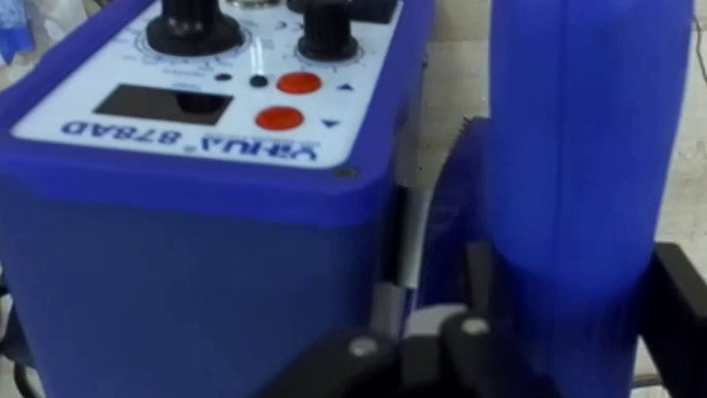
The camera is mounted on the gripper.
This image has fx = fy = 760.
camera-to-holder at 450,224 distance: 20.2 cm
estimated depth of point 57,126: 18.6 cm
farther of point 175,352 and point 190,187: point 175,352
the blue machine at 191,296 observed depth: 19.0 cm
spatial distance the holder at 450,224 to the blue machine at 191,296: 6.8 cm
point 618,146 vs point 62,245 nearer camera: point 618,146
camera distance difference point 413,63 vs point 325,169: 5.1 cm
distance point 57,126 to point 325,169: 6.5 cm
